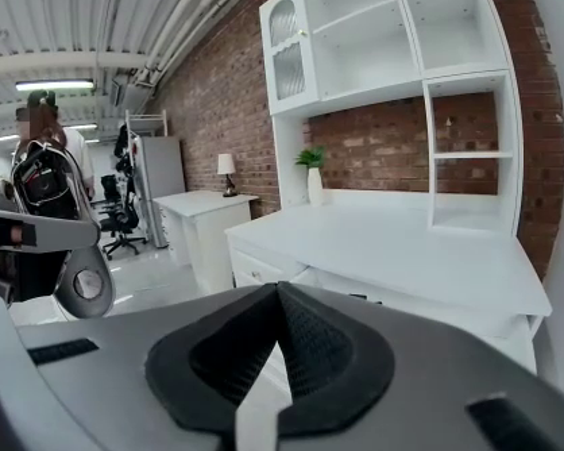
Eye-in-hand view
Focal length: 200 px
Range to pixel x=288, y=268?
From the lens, pixel x=288, y=268 is about 0.7 m away.
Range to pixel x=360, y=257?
From the lens, pixel x=360, y=257 is about 0.6 m away.
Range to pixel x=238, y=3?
From the lens, pixel x=238, y=3 is about 1.2 m away.
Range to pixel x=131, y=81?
From the lens, pixel x=131, y=81 is about 2.5 m away.
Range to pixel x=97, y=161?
From the lens, pixel x=97, y=161 is about 3.5 m away.
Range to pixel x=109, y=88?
From the lens, pixel x=109, y=88 is about 2.8 m away.
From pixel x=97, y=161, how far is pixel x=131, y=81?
The distance of pixel x=97, y=161 from pixel x=131, y=81 is about 2.2 m.
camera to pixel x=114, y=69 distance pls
Pixel x=114, y=69 appears at a camera distance of 2.2 m.
